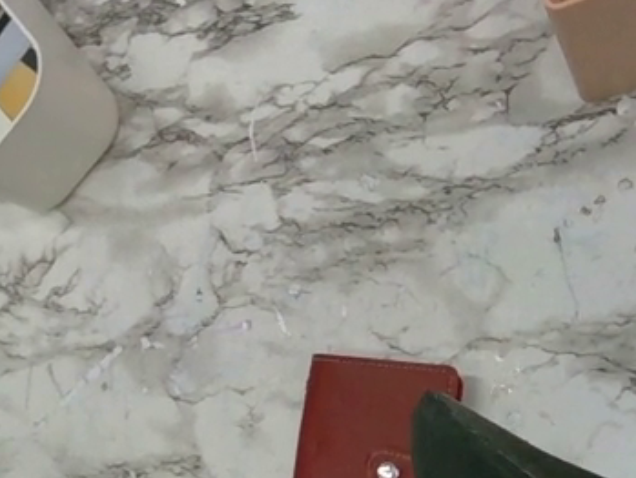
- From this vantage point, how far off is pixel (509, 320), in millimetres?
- 375 mm
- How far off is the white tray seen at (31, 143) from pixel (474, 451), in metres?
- 0.400 m
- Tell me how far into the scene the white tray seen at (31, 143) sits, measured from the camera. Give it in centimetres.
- 45.6 cm
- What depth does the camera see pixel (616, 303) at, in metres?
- 0.358 m
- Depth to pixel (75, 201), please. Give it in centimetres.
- 51.2 cm
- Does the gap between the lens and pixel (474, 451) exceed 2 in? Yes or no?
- yes
